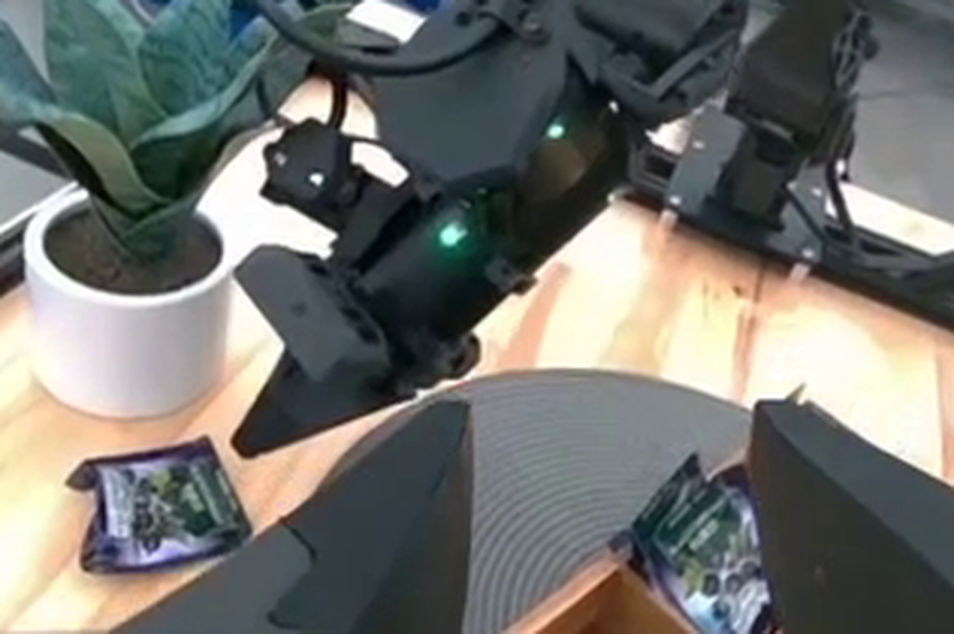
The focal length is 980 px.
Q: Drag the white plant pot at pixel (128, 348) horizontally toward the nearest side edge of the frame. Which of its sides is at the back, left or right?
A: Right.
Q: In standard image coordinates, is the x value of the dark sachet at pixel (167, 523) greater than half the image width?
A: No.
